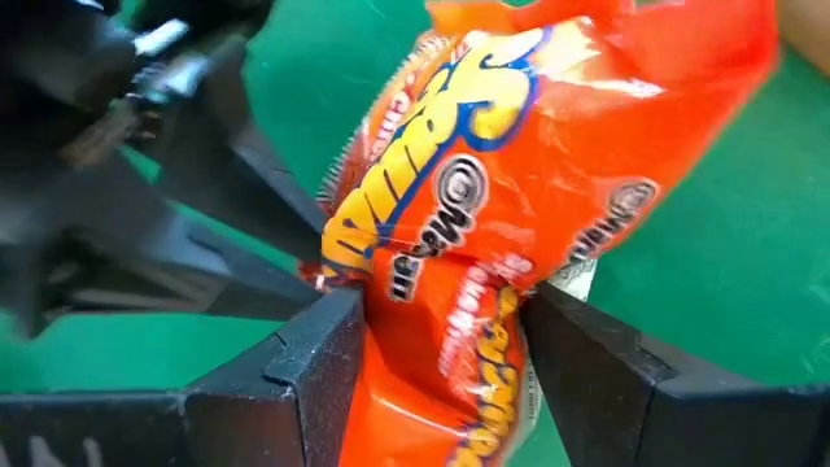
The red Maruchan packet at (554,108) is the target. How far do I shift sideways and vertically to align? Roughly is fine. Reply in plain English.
To line the gripper up with the red Maruchan packet at (554,108), it should move 15mm to the right and 50mm up.
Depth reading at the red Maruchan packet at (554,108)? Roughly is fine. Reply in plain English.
The distance between the camera and the red Maruchan packet at (554,108) comes out to 75mm.
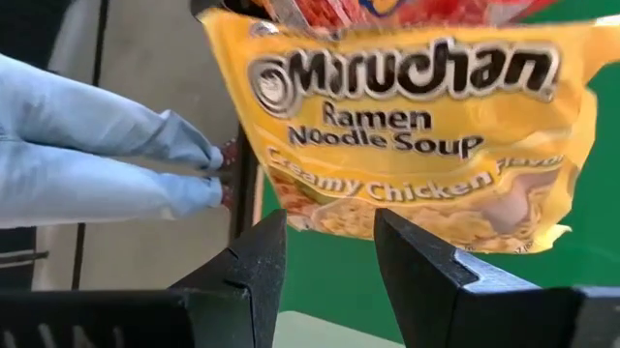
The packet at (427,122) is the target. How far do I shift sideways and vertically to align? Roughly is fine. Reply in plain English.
To line the gripper up with the packet at (427,122), it should move 29mm to the right and 35mm up.
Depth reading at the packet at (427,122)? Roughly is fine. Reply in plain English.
The distance between the camera and the packet at (427,122) comes out to 105mm.
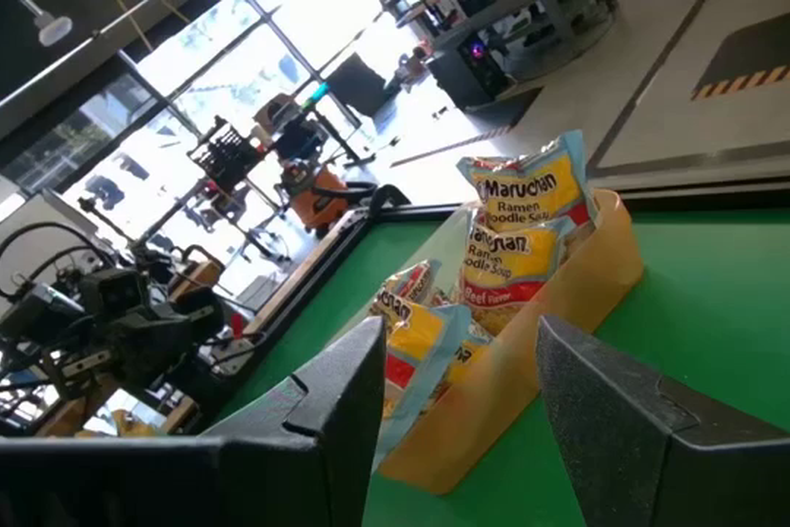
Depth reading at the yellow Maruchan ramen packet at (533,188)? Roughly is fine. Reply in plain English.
The distance between the camera and the yellow Maruchan ramen packet at (533,188) comes out to 396mm.
